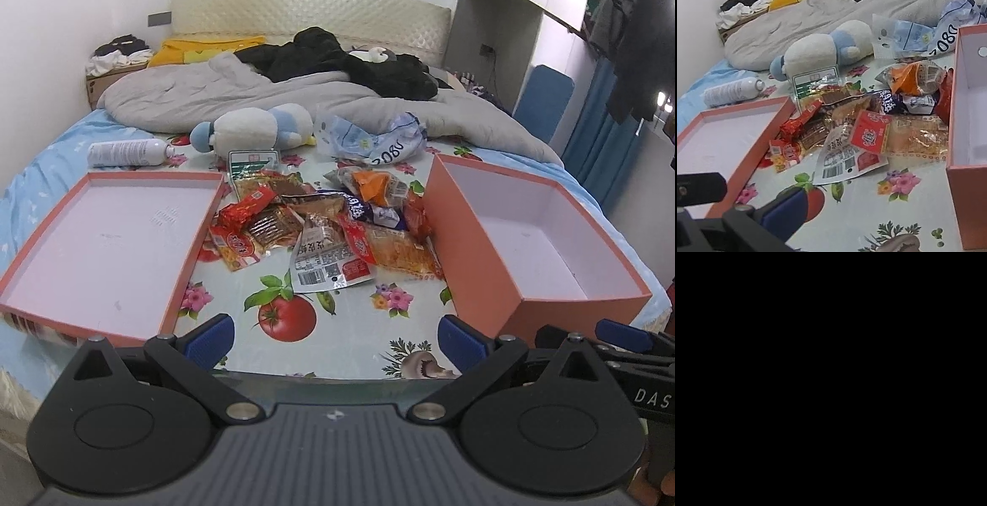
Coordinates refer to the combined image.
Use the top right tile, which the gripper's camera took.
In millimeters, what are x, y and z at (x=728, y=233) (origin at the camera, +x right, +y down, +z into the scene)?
(-32, 31, 84)

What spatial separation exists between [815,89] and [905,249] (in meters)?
0.42

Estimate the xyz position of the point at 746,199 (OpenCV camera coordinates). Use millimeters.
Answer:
(-141, 115, 477)

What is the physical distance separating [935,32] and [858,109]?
0.929ft

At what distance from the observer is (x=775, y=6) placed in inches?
72.74

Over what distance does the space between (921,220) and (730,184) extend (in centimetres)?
30.3

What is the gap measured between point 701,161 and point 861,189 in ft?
1.31

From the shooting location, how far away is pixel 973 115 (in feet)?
1.45

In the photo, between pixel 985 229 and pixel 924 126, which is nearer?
pixel 985 229

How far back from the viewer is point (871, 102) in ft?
1.68

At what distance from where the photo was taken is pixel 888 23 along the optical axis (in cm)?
73.4

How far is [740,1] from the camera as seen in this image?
2040mm

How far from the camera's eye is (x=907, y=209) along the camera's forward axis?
34.8 centimetres

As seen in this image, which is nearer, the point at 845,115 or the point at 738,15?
the point at 845,115

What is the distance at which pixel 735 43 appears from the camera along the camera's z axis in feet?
4.00

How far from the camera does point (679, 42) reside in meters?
1.70

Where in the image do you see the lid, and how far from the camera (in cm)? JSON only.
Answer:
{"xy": [761, 145], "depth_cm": 56.1}

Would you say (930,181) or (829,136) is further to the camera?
(829,136)
